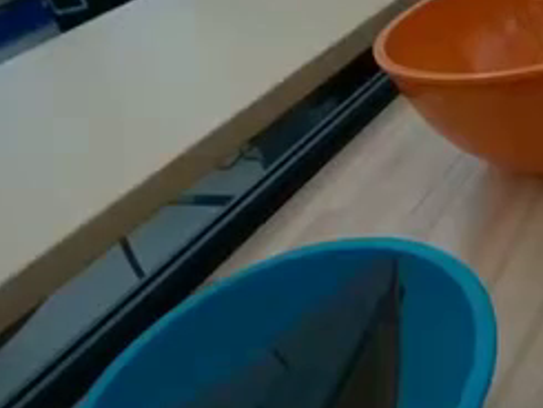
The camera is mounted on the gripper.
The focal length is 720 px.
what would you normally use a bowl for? it's normally used for holding food or other small things.
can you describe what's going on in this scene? an orange bowl and a blue bowl sit on a light wood-look surface, with the blue one closer to the camera and a dark shape showing inside it. a pale board or tabletop runs along the left, and there's a dark gap with a black edge between the two surfaces.
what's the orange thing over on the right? a bowl
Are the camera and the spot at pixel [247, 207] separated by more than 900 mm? nope
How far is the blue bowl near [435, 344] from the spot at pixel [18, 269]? 305 mm
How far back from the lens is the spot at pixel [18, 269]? 490 mm
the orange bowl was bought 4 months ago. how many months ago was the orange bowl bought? it was bought 4 months ago.
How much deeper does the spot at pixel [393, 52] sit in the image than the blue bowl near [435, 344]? 166 mm
